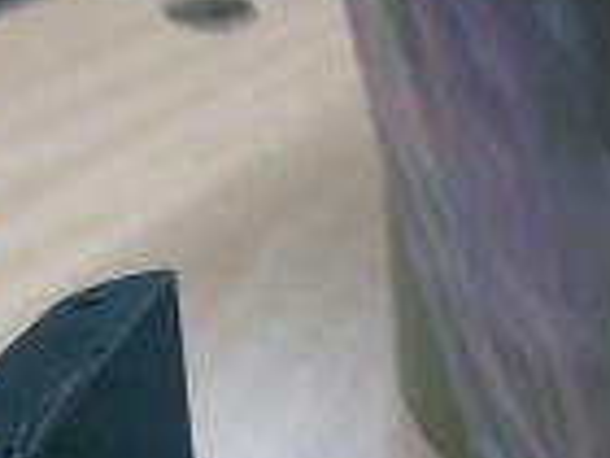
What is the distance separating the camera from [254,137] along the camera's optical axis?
0.425 meters

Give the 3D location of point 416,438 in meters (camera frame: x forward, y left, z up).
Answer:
(0.275, -0.033, -0.062)

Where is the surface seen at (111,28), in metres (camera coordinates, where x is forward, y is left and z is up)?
(0.521, 0.098, 0.103)

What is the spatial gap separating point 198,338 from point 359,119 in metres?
0.159

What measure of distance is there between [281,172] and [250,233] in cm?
4.6

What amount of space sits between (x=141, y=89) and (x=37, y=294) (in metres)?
0.155

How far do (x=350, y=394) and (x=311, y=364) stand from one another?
0.061ft

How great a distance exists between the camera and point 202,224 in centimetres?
37.0

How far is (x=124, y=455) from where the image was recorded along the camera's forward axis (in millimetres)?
89

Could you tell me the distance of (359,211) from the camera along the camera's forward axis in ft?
1.233

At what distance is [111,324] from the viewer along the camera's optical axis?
9.2 cm

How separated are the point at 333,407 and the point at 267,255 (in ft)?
0.271

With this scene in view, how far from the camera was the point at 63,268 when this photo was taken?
34.9cm

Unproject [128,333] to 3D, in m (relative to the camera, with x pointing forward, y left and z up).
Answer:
(0.091, 0.016, -0.010)

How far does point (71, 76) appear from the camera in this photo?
476 mm

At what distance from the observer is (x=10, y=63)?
0.488 meters

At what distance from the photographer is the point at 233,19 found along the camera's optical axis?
533 mm

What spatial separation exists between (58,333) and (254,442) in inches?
7.60
